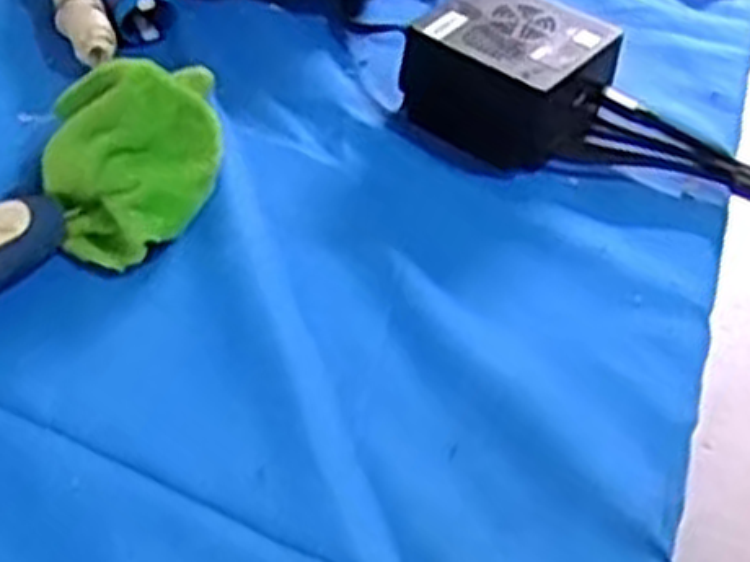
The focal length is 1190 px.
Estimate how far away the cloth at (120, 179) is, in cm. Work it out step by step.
Opposite edges: (122, 58), (122, 272)
Physical span ≈ 8.9 cm
Span in the image = 272 - 58 = 214 px
Distance from the camera = focal length * physical span / span in the image = 1190 * 8.9 / 214 = 49.5 cm
